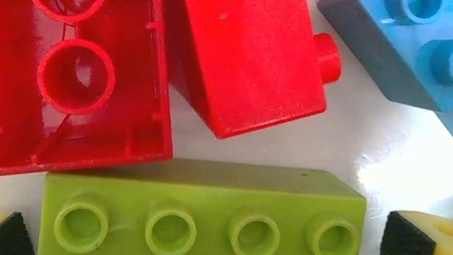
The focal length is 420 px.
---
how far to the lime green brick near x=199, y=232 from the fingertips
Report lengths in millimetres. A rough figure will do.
17
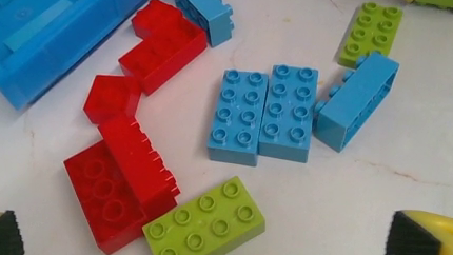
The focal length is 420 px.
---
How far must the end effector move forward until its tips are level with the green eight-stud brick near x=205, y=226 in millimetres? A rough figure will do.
104
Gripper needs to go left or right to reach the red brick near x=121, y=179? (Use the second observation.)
left
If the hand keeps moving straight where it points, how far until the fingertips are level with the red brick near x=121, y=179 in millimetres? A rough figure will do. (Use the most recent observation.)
134
